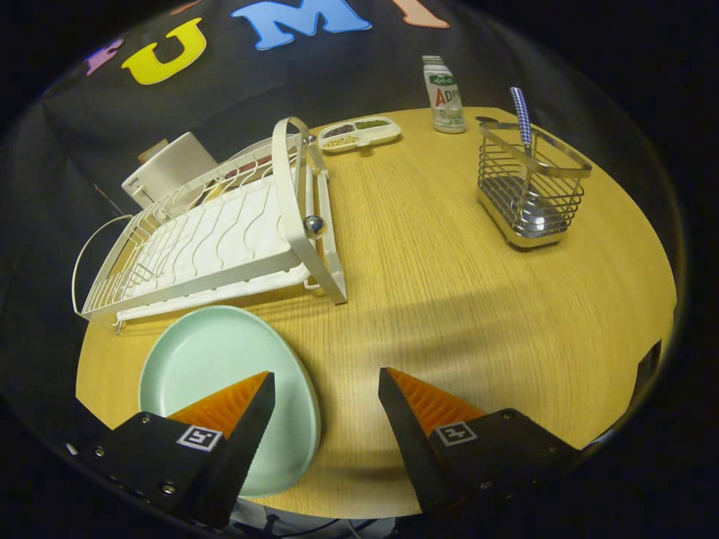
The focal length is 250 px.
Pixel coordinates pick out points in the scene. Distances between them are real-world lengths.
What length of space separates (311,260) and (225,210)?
11.46 inches

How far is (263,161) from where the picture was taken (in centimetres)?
40.6

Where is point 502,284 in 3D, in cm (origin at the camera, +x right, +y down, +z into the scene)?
(12.2, 1.3, 18.2)

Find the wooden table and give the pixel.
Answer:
(478, 314)

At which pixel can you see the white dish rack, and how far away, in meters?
[216, 239], 0.308 meters

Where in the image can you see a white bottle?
(443, 96)

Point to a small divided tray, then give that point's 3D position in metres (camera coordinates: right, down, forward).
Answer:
(359, 134), at (0.010, -0.296, 0.404)

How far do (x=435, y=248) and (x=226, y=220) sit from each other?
30.0 cm

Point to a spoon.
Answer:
(524, 127)

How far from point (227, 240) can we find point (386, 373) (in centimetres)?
28.4

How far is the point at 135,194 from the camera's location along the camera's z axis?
0.986 ft

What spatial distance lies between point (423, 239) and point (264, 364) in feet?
0.645

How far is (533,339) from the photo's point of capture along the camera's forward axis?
0.478 feet

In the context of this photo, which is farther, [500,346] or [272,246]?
[272,246]

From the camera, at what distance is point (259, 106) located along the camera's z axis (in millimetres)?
528

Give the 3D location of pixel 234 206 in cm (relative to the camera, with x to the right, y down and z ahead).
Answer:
(-19.6, -11.8, 34.6)

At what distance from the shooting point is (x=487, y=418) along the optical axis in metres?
0.071

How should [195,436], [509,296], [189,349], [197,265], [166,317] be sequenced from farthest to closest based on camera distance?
1. [197,265]
2. [166,317]
3. [189,349]
4. [509,296]
5. [195,436]

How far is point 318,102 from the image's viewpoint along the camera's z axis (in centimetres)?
55.8

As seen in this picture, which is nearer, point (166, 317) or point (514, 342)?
point (514, 342)

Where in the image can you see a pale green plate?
(212, 363)

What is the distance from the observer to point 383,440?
12.8 centimetres

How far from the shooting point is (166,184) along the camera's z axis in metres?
0.330
